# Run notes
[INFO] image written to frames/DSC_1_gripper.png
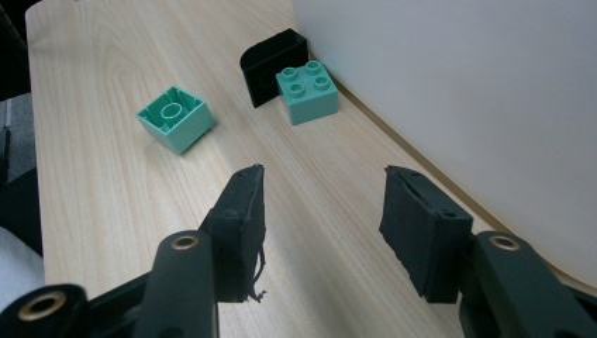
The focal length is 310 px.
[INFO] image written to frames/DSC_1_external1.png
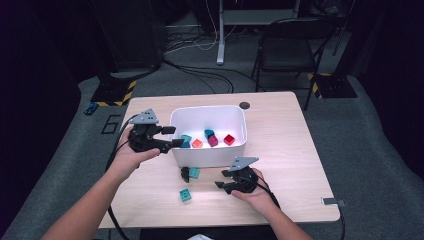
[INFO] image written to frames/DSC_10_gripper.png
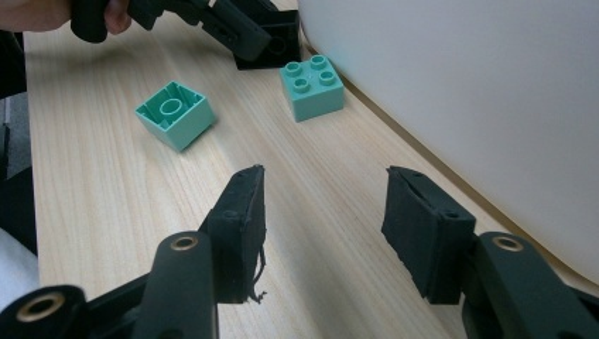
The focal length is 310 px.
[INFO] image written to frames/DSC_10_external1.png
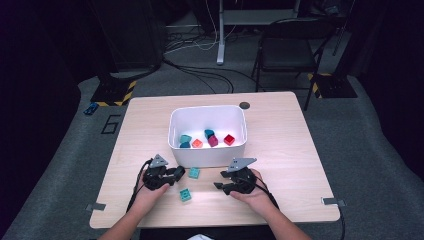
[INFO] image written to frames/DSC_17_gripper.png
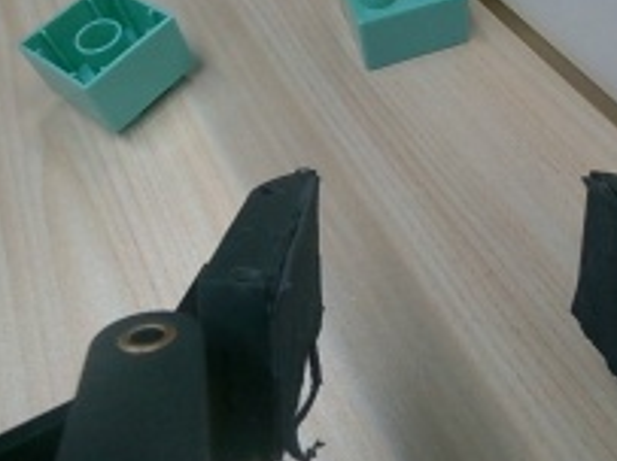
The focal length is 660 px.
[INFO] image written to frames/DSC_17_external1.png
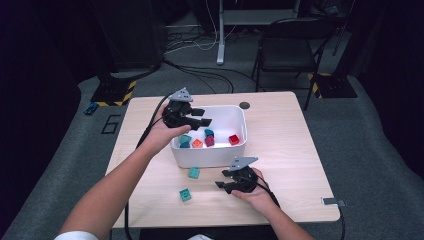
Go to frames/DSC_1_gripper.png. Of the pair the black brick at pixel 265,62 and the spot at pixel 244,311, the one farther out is the black brick at pixel 265,62.
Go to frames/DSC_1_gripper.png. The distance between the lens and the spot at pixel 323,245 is 15.0 centimeters.
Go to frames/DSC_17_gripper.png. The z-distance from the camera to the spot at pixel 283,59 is 19.7 centimeters.
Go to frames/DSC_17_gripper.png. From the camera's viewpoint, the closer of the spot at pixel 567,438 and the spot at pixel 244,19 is the spot at pixel 567,438.
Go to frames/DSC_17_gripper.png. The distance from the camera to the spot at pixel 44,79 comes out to 21.3 centimeters.
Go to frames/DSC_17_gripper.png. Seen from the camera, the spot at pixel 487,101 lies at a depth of 17.4 centimeters.
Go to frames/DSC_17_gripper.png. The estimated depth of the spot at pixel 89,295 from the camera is 16.9 centimeters.
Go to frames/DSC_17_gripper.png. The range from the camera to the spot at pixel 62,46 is 19.4 centimeters.
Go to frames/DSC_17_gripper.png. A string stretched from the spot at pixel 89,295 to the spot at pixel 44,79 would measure 8.2 centimeters.
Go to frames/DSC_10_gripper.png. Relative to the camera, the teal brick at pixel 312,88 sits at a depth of 18.0 centimeters.
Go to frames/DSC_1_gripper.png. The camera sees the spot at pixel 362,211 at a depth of 15.8 centimeters.
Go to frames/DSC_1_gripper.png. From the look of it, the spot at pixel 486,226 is 14.7 centimeters from the camera.
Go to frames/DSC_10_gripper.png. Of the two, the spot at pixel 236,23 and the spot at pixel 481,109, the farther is the spot at pixel 236,23.
